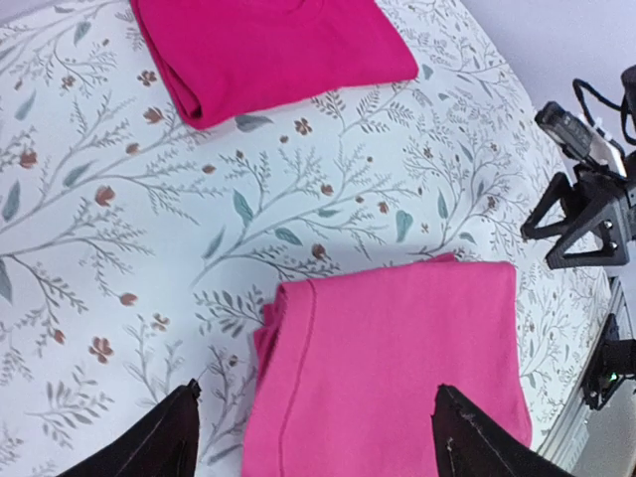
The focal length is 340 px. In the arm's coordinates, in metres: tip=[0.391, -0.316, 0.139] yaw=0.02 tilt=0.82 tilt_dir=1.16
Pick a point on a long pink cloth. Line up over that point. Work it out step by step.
Long pink cloth: at (359, 350)
Going straight down, the gripper lands at: (234, 361)
Error right in the image ≈ 0.071 m
Error up in the image ≈ 0.010 m
Image right, in the arm's axes = (cos(yaw), sin(yaw)) = (cos(0.02), sin(0.02)) = (1.000, 0.020)
Image up, in the arm's axes = (-sin(yaw), cos(yaw)) = (-0.020, 1.000)
Move = error right × image right + error up × image up = 0.071 × (1.000, 0.020) + 0.010 × (-0.020, 1.000) = (0.071, 0.011) m
New position = tip + move = (0.391, -0.316) + (0.071, 0.011) = (0.462, -0.305) m
Length of the move = √(0.071² + 0.011²) = 0.072 m
Lined up before moving (within 0.02 m)? 0.072 ≥ 0.02, so no
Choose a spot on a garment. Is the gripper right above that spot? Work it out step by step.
Garment: at (231, 59)
Going straight down, the gripper lands at: (234, 361)
Error right in the image ≈ -0.026 m
Error up in the image ≈ 0.222 m
Image right, in the arm's axes = (cos(yaw), sin(yaw)) = (cos(0.02), sin(0.02)) = (1.000, 0.020)
Image up, in the arm's axes = (-sin(yaw), cos(yaw)) = (-0.020, 1.000)
Move = error right × image right + error up × image up = -0.026 × (1.000, 0.020) + 0.222 × (-0.020, 1.000) = (-0.030, 0.221) m
New position = tip + move = (0.391, -0.316) + (-0.030, 0.221) = (0.361, -0.095) m
Length of the move = √((-0.030)² + 0.221²) = 0.223 m
Lined up (within 0.02 m)? 0.223 ≥ 0.02, so no
